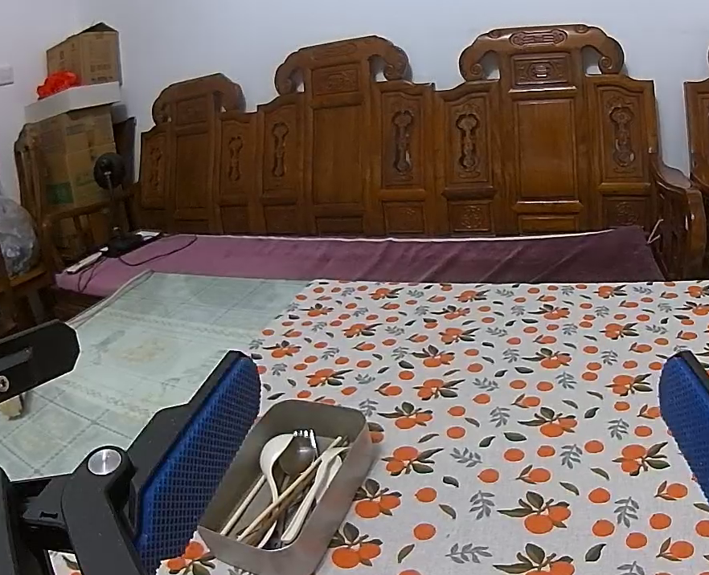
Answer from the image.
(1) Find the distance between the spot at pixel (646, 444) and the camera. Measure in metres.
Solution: 0.451 metres
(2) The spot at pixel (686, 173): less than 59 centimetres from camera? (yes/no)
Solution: No
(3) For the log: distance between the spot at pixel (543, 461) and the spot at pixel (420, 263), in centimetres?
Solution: 90.5 centimetres
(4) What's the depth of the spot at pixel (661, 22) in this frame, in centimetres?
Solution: 113.6 centimetres
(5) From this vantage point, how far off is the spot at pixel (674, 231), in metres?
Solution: 0.959 metres
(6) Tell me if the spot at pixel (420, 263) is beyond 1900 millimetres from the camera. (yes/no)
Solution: No
